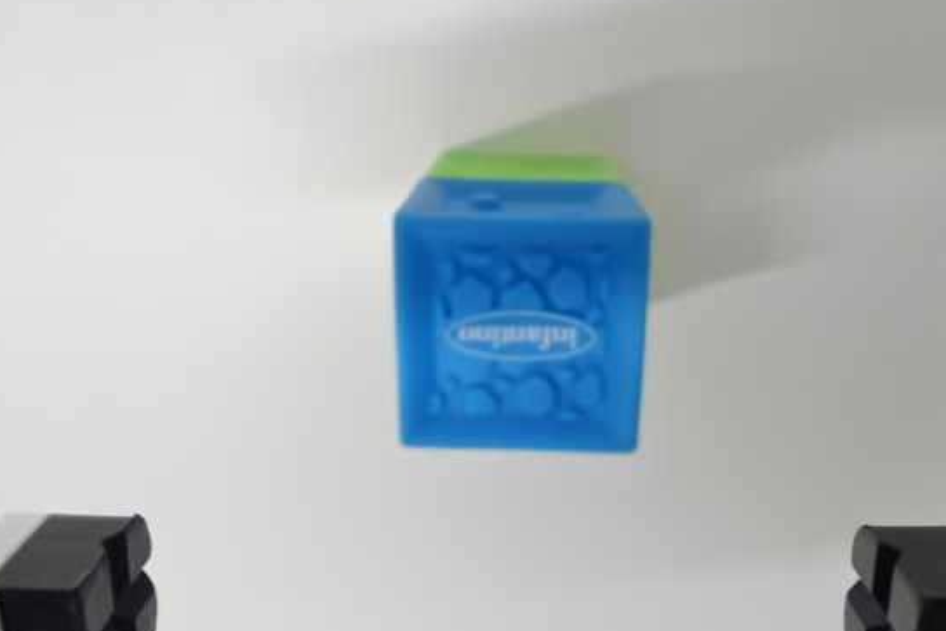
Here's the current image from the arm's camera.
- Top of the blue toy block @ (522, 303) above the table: 10.9 cm
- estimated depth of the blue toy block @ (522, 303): 18.7 cm
